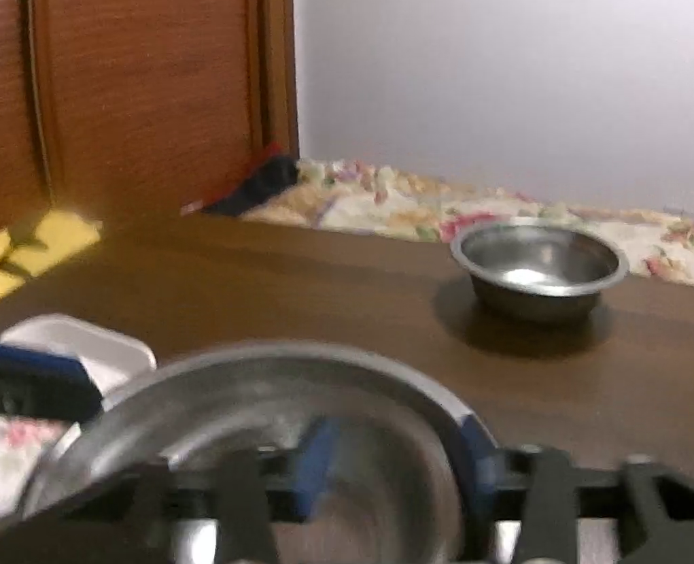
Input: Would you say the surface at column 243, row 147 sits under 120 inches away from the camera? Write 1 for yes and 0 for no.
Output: 1
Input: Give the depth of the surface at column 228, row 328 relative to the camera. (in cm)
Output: 35.7 centimeters, roughly.
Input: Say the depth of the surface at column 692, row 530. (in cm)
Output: Looks like 5.2 centimeters.
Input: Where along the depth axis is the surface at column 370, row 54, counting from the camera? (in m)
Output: About 2.179 meters.
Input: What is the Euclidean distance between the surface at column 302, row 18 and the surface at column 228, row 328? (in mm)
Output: Roughly 2326 millimeters in a straight line.
